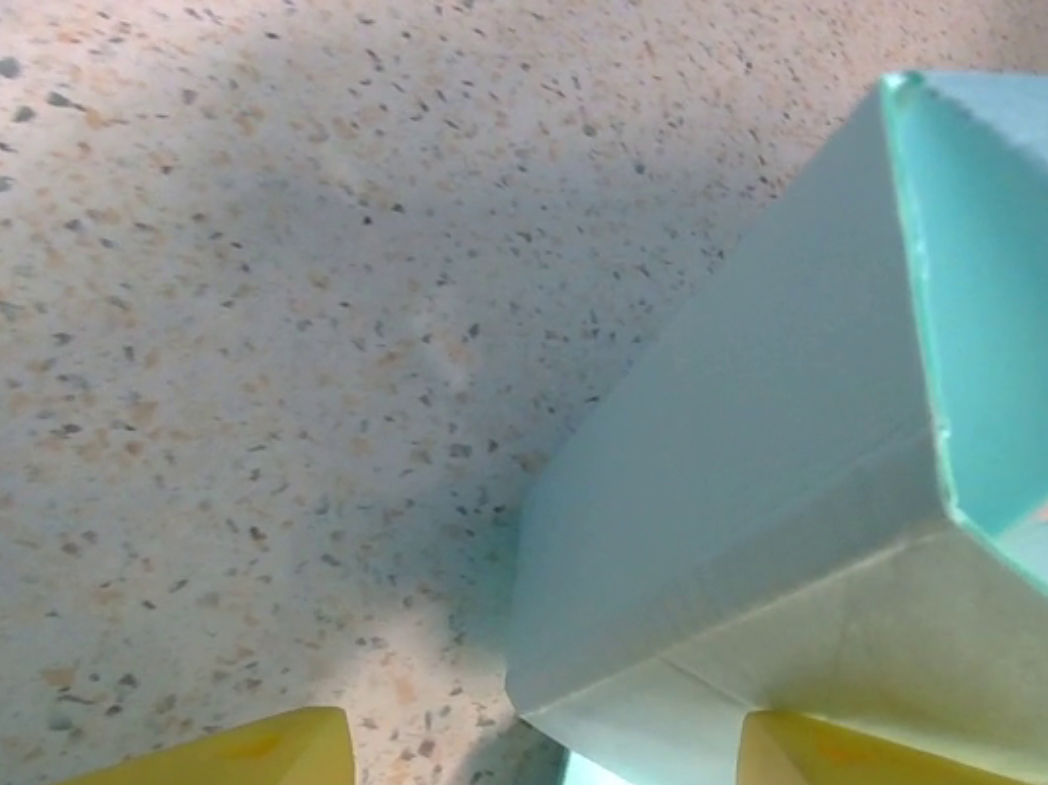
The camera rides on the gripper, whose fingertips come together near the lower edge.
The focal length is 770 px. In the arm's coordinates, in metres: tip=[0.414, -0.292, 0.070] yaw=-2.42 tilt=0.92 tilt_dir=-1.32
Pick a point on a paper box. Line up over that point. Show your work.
Paper box: at (923, 343)
Where the gripper would land: (391, 739)
Error right in the image ≈ 0.004 m
Error up in the image ≈ 0.031 m
Image right, in the arm's axes = (cos(yaw), sin(yaw)) = (cos(-2.42), sin(-2.42)) = (-0.751, -0.661)
Image up, in the arm's axes = (-sin(yaw), cos(yaw)) = (0.661, -0.751)
Move = error right * image right + error up * image up = 0.004 * (-0.751, -0.661) + 0.031 * (0.661, -0.751) = (0.017, -0.026) m
New position = tip + move = (0.414, -0.292) + (0.017, -0.026) = (0.431, -0.318) m
Length of the move = sqrt(0.017^2 + (-0.026)^2) = 0.031 m
Already lined up (within 0.02 m)? 0.031 >= 0.02, so no
